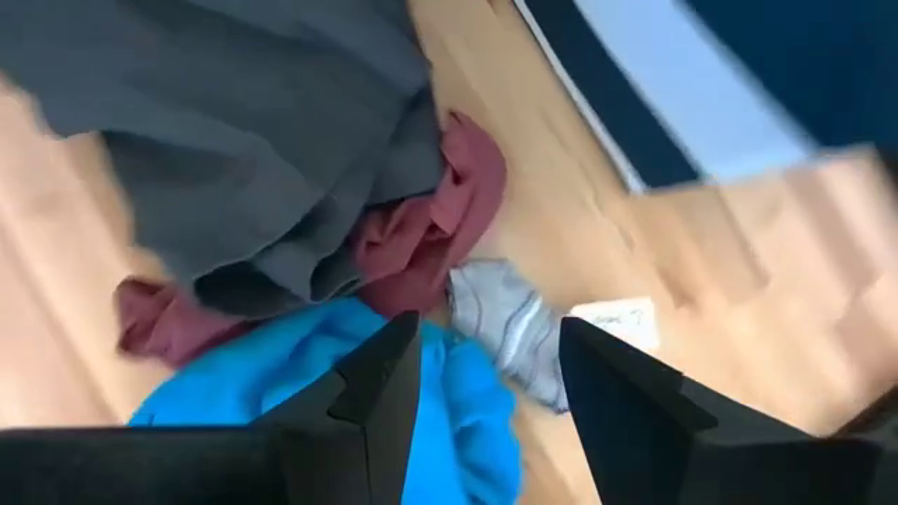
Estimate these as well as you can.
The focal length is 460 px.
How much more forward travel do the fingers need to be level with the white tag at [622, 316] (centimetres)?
roughly 16.5 centimetres
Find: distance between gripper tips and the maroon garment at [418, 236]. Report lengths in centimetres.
roughly 17.8 centimetres
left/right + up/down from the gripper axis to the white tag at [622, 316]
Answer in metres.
0.100 metres to the right and 0.084 metres down
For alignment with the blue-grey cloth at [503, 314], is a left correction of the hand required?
no
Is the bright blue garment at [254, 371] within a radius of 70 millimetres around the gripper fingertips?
no
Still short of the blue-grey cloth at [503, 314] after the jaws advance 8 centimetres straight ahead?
yes
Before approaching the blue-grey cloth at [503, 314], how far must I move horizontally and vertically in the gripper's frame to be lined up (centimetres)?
2.1 centimetres to the right and 7.6 centimetres down
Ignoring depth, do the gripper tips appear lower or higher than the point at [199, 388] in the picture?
higher
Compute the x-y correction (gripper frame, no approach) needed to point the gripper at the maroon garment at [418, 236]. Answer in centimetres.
3.1 centimetres to the left and 3.3 centimetres down
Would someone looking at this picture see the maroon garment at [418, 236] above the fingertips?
yes
